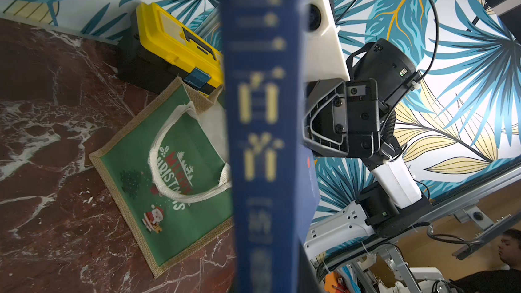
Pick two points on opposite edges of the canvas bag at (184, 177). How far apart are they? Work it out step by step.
True span ≈ 24.9 cm
Opposite edges: (146, 107), (216, 236)
Apparent span = √((216 - 146)² + (236 - 107)²) = 147 px
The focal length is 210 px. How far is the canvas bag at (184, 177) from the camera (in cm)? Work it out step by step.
Distance = focal length · true span / apparent span = 210 · 24.9 / 147 = 35.6 cm
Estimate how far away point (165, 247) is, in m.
0.38
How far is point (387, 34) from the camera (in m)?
0.70
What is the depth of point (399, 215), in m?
0.42
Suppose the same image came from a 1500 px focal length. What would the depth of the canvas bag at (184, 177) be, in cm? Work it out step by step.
Distance = focal length · true span / apparent span = 1500 · 24.9 / 147 = 254.1 cm
